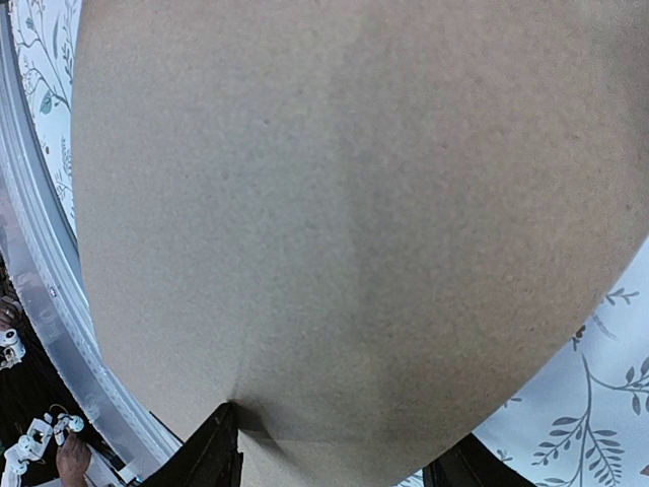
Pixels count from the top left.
Check which of the spot at (56, 223) and the spot at (187, 195) is farther from the camera.
The spot at (56, 223)
Quick one: the spot at (405, 357) or the spot at (482, 431), which is farther out from the camera?
The spot at (482, 431)
For this image, determine the depth of the spot at (350, 262).
About 62mm
Work out how far the spot at (220, 259) is from the camera's viewpoint.
About 77mm
At what distance from the camera does the spot at (38, 120) appear?
About 174mm
